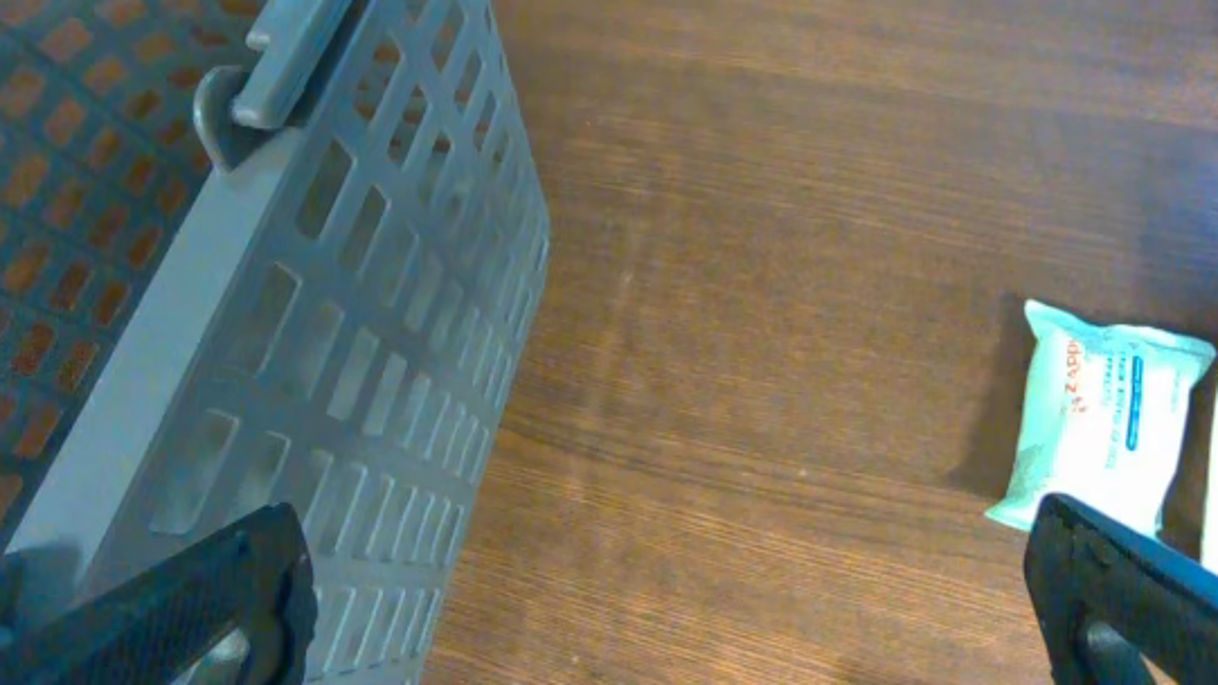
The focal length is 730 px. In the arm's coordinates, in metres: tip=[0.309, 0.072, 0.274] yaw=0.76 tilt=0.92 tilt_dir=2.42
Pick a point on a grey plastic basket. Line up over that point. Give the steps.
Grey plastic basket: at (314, 343)
Spot straight below the gripper: (739, 612)
Gap right in the picture ≈ -0.099 m
Gap up in the picture ≈ 0.055 m
Picture right, in the arm's axes = (cos(yaw), sin(yaw)) = (cos(0.76), sin(0.76)) = (0.725, 0.689)
Picture up, in the arm's axes = (-sin(yaw), cos(yaw)) = (-0.689, 0.725)
Move = gap right × picture right + gap up × picture up = -0.099 × (0.725, 0.689) + 0.055 × (-0.689, 0.725) = (-0.110, -0.028) m
New position = tip + move = (0.309, 0.072) + (-0.110, -0.028) = (0.199, 0.044) m
Distance to move = √((-0.110)² + (-0.028)²) = 0.114 m
Lined up already (within 0.02 m)? 0.114 ≥ 0.02, so no
